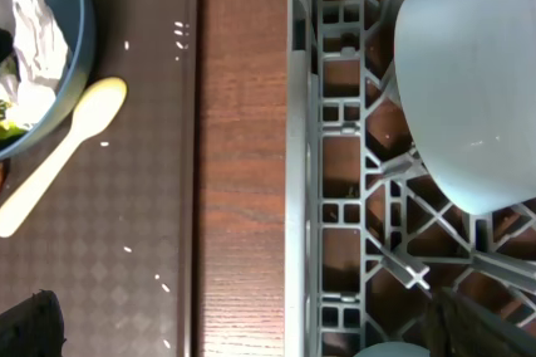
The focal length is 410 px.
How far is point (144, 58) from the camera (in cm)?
31.7
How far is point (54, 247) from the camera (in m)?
0.324
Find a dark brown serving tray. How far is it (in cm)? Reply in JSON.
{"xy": [112, 209], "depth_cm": 31.5}
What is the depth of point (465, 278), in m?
0.253
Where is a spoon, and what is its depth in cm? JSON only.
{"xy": [98, 106], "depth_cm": 31.4}
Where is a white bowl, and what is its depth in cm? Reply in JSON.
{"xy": [500, 91], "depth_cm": 15.4}
